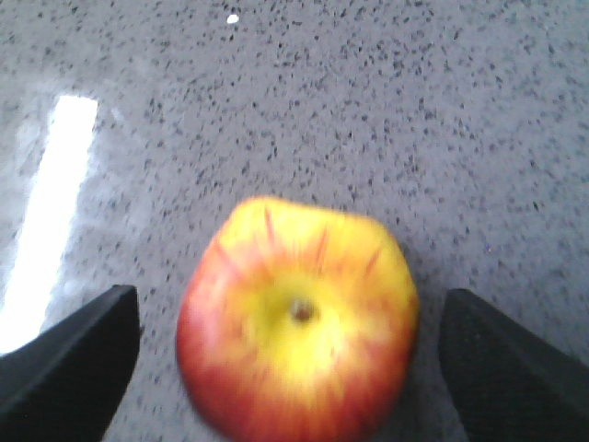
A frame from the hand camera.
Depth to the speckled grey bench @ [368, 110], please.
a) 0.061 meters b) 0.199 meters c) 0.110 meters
b
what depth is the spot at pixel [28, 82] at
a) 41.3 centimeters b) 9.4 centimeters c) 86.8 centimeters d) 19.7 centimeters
d
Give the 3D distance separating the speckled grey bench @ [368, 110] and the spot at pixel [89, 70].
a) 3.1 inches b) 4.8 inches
b
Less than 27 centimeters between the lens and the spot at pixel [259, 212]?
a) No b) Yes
b
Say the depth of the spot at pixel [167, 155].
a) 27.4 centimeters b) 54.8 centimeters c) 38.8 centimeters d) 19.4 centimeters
d
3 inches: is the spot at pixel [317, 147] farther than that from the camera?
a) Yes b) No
a
